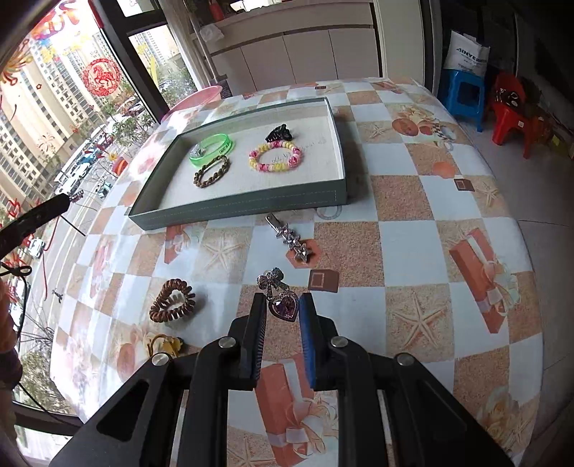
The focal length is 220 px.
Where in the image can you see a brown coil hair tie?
[172,300]

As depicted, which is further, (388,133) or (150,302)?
(388,133)

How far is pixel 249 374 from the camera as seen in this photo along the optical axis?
0.201ft

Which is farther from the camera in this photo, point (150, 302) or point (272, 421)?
point (150, 302)

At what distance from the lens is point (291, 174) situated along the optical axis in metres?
0.26

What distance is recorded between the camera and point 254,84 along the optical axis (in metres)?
1.25

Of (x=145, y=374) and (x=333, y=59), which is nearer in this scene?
(x=145, y=374)

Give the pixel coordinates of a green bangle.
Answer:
(212, 149)

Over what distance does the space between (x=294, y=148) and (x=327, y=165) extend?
2.05 inches

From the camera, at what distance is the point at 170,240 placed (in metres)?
0.26

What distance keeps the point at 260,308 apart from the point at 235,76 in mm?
1649

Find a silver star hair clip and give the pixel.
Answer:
(291, 237)

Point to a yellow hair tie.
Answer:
[165, 345]

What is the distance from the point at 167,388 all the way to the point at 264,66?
1.64 meters

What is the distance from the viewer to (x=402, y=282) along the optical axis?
16.3 centimetres

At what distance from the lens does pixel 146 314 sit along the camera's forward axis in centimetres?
21.2

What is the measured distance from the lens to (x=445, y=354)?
0.400ft

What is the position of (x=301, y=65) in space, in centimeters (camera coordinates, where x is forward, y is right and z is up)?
(108.3, 13.5, 117.3)

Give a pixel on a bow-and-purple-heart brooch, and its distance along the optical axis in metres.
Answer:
(280, 296), 0.133 metres

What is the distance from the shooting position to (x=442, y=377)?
113 mm

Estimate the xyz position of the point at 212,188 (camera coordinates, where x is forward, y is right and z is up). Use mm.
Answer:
(282, -93, 77)

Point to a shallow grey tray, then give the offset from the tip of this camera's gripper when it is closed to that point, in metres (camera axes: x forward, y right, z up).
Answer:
(237, 210), offset (0.108, -0.049, 0.075)

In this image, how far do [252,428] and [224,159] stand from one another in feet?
1.07
